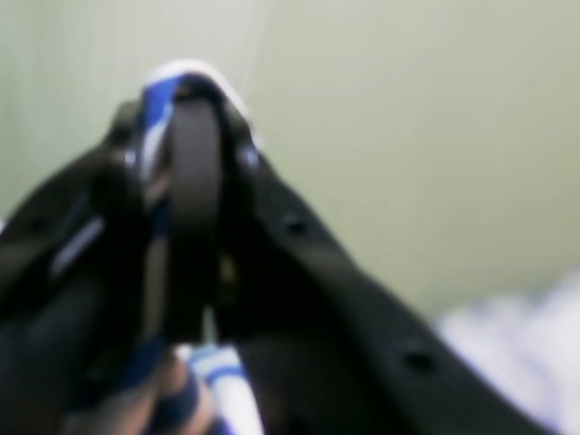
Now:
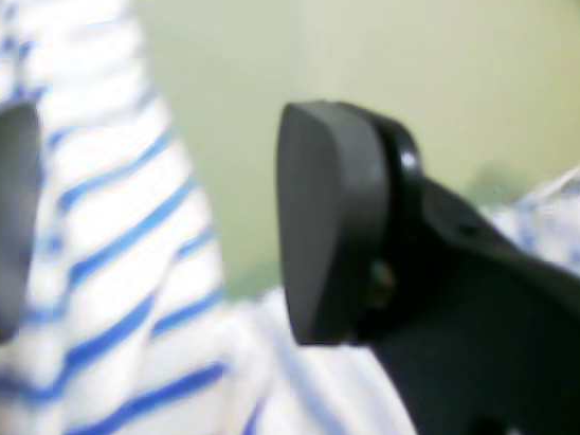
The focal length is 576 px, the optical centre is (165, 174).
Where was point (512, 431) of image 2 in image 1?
on the gripper
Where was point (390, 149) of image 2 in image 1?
on the gripper
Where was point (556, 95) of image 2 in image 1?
out of view
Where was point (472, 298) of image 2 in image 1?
on the gripper
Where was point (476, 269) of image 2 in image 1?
on the gripper
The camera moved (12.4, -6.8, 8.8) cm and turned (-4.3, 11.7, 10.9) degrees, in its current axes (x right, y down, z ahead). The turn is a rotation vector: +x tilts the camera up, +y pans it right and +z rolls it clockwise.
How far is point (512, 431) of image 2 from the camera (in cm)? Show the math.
In image 1: it moves with the camera, so can't triangulate
Depth: about 6.7 cm
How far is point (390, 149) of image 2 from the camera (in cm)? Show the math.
In image 1: it moves with the camera, so can't triangulate
Depth: about 8.8 cm
